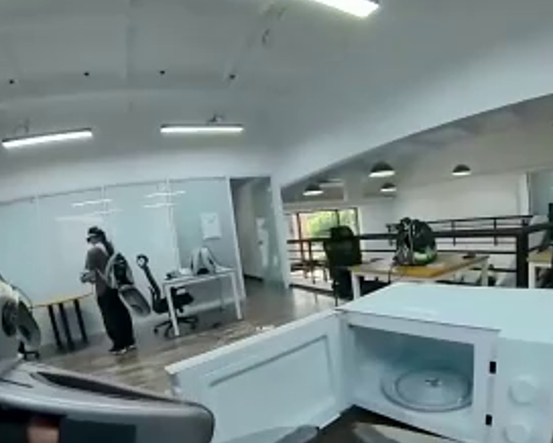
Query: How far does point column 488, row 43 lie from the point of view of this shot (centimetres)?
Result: About 226.3 centimetres from the camera.
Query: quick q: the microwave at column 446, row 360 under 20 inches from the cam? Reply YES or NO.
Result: NO
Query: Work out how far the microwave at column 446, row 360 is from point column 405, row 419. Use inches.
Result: They're about 9.2 inches apart.
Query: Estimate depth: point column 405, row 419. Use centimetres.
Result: 49.0 centimetres or so.
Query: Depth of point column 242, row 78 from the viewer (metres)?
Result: Roughly 4.529 metres from the viewpoint.
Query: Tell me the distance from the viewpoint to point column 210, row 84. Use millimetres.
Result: Approximately 4585 millimetres.
